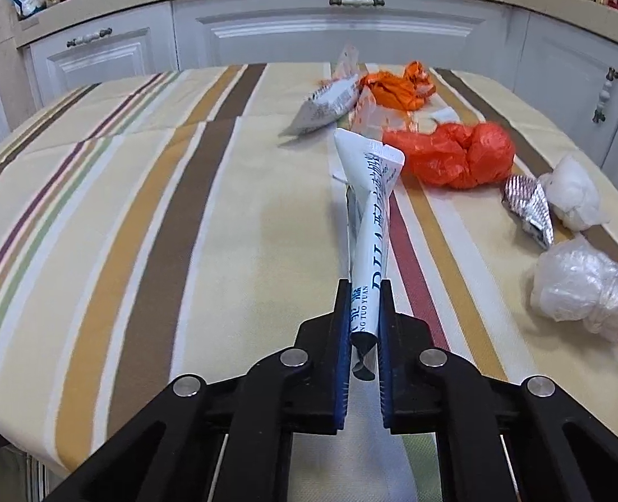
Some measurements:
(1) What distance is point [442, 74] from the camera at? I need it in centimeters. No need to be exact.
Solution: That's 44 cm.
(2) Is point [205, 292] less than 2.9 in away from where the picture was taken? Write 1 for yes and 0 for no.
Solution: 0
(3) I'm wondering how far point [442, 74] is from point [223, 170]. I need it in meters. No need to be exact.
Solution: 0.37 m or so.
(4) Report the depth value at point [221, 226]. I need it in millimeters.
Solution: It's roughly 212 mm from the lens.
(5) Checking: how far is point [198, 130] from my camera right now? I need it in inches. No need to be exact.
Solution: Approximately 12 in.
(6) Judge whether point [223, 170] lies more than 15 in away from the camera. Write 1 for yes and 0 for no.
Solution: 0
